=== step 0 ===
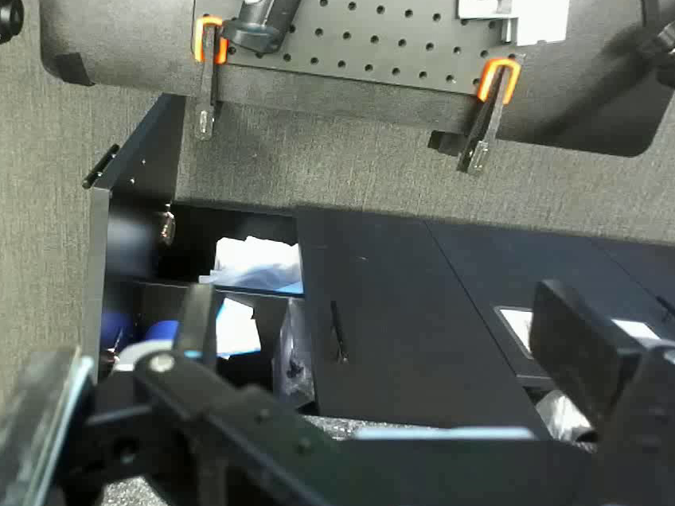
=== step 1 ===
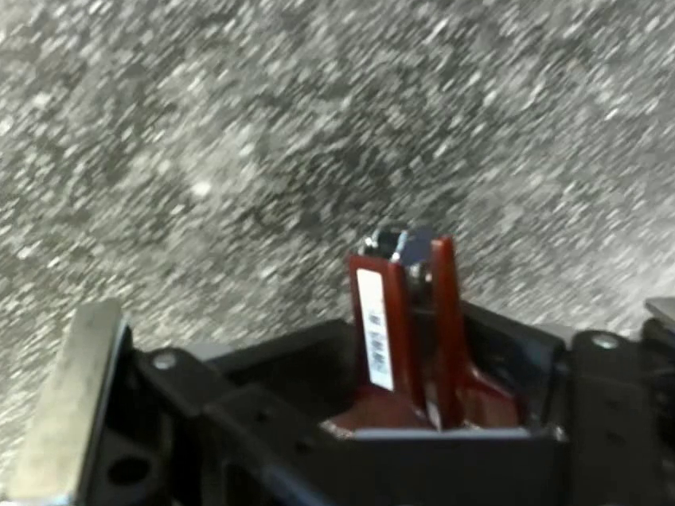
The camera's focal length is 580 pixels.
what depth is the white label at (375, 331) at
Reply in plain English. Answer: Depth: 13.9 cm.
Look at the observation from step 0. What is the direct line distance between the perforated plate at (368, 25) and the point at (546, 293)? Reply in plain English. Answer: I get 45.6 cm.
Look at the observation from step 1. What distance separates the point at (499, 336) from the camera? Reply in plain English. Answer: Approximately 12.9 cm.
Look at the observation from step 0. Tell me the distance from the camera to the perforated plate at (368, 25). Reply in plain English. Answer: That's 55.8 cm.
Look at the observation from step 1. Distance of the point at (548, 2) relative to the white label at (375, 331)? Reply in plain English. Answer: About 15.3 cm.
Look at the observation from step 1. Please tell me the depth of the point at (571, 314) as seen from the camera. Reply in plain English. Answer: The point at (571, 314) sits about 30.5 cm away.
